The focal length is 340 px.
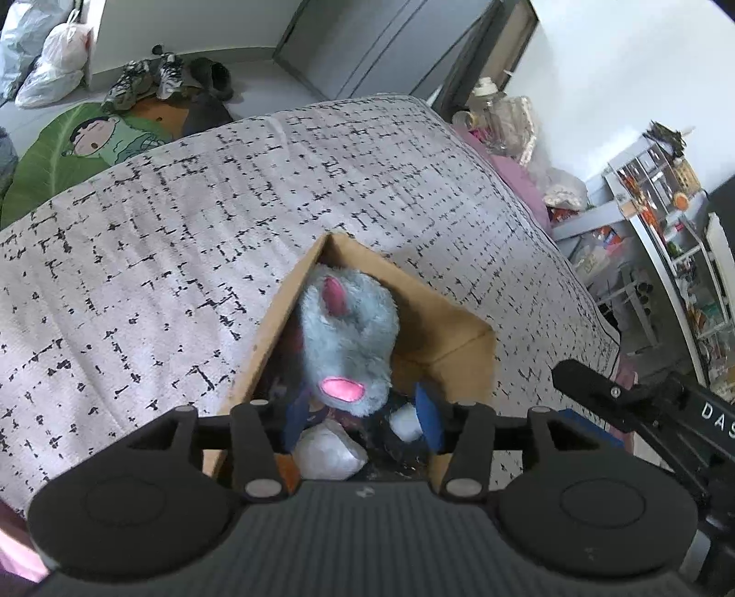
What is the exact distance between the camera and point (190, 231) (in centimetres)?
25.9

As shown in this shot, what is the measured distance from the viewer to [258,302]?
27.4 cm

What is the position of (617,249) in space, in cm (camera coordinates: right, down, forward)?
(78.7, -17.7, 84.2)

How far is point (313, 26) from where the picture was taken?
3.582 feet

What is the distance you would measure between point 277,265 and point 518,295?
0.364 m

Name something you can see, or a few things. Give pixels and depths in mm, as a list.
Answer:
- brown cardboard box (441, 331): 268 mm

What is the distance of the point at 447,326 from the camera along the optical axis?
0.861 feet

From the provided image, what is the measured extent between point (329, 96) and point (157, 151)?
1.241m

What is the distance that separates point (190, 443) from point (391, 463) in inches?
6.79

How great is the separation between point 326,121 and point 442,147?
0.784ft

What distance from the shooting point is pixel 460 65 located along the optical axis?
25.42 inches

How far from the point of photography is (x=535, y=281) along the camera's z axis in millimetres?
529

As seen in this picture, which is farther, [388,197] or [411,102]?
[411,102]

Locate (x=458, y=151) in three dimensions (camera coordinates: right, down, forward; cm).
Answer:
(17.7, -29.2, 58.0)

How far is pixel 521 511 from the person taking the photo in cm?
5.0

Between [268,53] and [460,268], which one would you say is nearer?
[460,268]

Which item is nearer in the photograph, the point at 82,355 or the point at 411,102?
the point at 82,355

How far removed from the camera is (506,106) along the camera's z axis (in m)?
0.730
